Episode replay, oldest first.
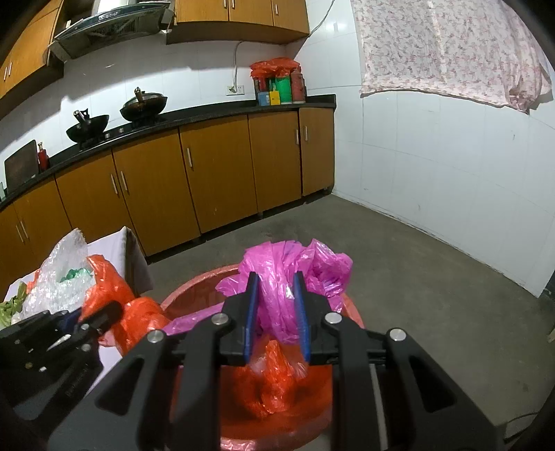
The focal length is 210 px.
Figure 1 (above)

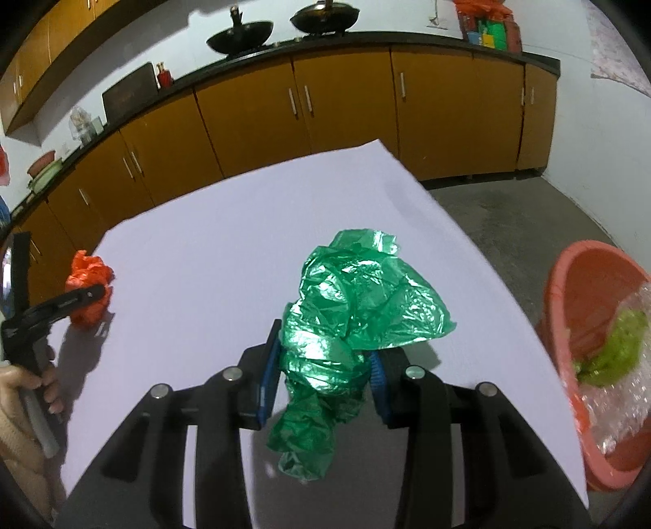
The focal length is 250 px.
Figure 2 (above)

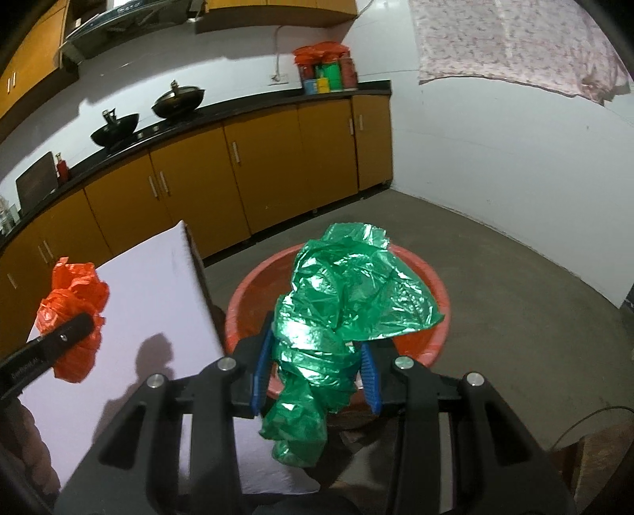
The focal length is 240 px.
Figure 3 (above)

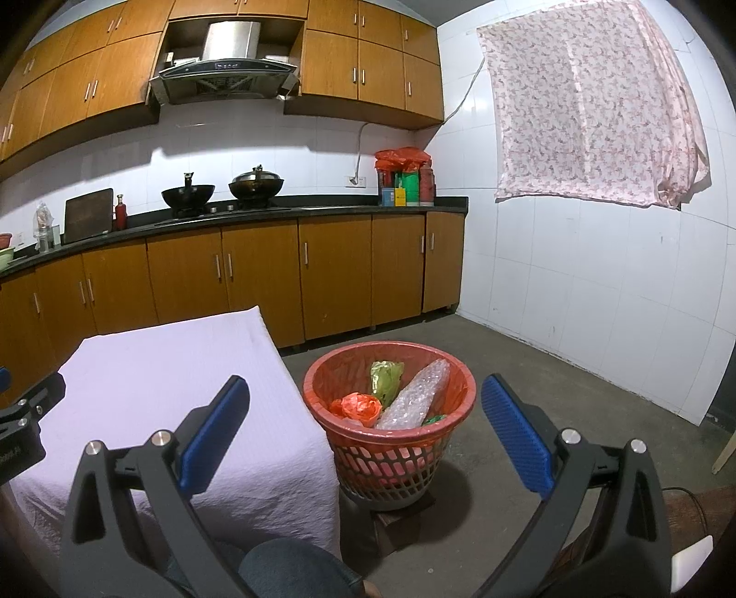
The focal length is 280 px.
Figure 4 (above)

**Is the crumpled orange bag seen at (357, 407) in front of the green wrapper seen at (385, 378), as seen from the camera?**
yes

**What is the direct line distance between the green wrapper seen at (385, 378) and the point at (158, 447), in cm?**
approx. 49.3cm

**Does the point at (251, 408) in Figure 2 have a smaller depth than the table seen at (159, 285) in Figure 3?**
yes

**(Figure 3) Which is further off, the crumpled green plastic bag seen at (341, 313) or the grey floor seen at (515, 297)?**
the grey floor

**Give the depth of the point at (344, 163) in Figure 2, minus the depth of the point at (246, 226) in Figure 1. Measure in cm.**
-111.9cm

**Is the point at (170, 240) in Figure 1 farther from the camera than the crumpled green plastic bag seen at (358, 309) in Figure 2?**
yes

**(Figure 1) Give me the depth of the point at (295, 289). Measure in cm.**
approx. 10.6cm

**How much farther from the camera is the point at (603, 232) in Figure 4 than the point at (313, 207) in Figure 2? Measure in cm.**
74.9cm

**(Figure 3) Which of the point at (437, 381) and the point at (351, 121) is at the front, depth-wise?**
the point at (437, 381)

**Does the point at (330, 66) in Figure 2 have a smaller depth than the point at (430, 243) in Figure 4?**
yes

